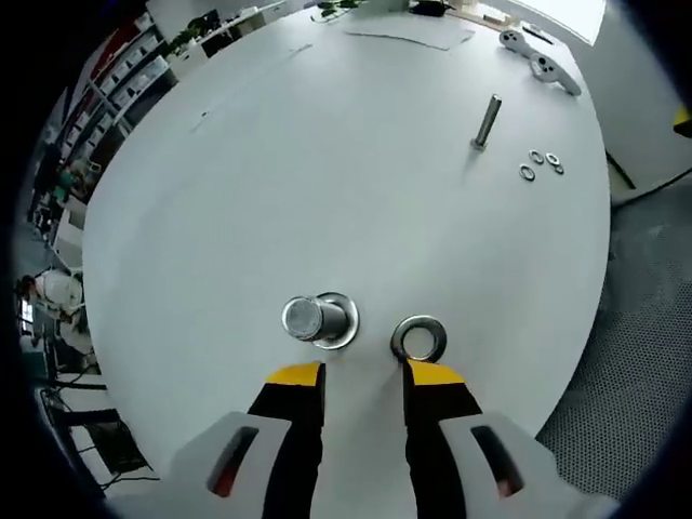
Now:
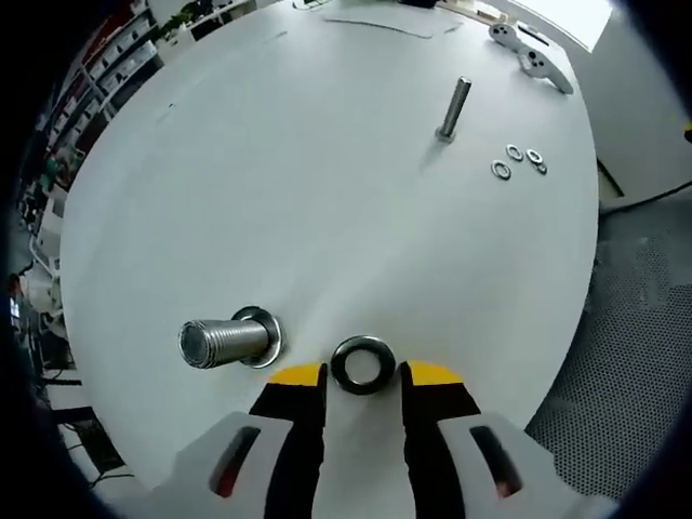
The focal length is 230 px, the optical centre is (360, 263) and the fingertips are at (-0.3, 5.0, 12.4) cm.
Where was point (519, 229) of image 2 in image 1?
[545, 225]
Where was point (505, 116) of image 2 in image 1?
[524, 123]
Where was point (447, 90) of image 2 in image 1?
[470, 101]
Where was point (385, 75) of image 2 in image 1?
[415, 88]
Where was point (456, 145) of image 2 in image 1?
[488, 152]
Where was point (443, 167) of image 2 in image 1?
[479, 173]
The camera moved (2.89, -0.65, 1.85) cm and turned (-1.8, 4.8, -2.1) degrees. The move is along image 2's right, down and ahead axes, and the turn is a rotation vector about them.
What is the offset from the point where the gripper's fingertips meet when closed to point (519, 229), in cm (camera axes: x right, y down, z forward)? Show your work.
Match in image 1: (545, 225)
Lens distortion: too large to triangulate
Depth ≈ 14.2 cm
Right of the camera ≈ 12.1 cm
Down from the camera ≈ -2.5 cm
Offset = (right, down, depth) − fingertips = (12.1, -2.5, 14.2) − (-0.3, 5.0, 12.4) = (12.4, -7.5, 1.8) cm
Between the fingers? no
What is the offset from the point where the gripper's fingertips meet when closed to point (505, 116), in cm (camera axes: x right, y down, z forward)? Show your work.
Match in image 1: (524, 123)
Lens distortion: too large to triangulate
Depth ≈ 17.3 cm
Right of the camera ≈ 15.8 cm
Down from the camera ≈ -16.0 cm
Offset = (right, down, depth) − fingertips = (15.8, -16.0, 17.3) − (-0.3, 5.0, 12.4) = (16.1, -21.0, 4.9) cm
Between the fingers? no
